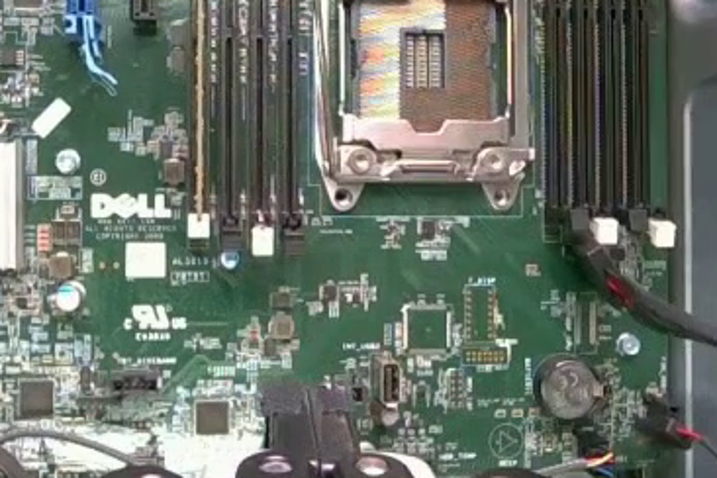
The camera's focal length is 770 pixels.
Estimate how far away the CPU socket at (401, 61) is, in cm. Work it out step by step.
Actual size ≈ 7.7 cm
Edges: (314, 61), (527, 61)
Size in the image = 527 - 314 = 213 px
Depth = focal length × actual size / size in the image = 770 × 7.7 / 213 = 27.8 cm
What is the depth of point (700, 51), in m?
0.27
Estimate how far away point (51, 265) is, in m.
0.26
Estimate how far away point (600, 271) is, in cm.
25.3
